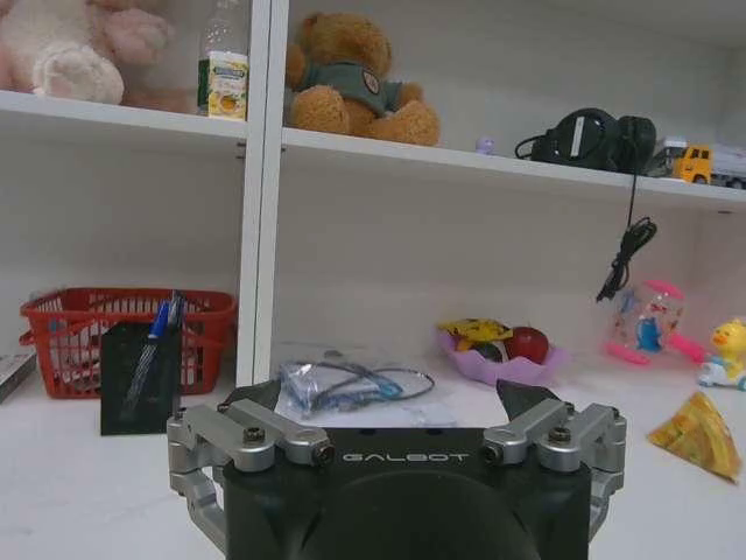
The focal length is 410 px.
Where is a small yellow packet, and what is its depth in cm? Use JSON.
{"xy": [697, 436], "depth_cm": 46.9}
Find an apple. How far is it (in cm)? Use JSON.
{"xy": [529, 343], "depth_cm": 68.3}
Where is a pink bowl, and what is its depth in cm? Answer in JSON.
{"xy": [472, 364], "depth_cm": 63.9}
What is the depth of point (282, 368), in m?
0.514
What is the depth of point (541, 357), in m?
0.682
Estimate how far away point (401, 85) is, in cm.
60.9
